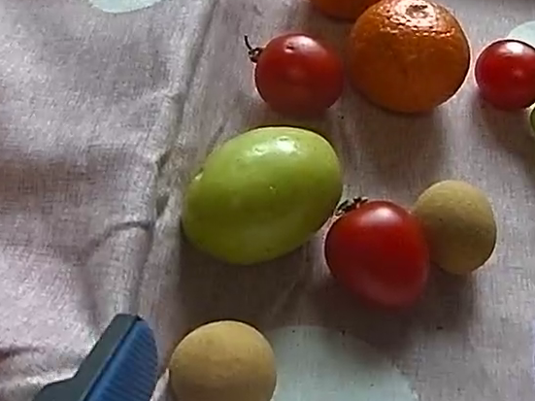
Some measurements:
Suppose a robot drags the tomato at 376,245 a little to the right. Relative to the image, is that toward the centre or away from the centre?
away from the centre
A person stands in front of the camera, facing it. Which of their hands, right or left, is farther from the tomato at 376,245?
right
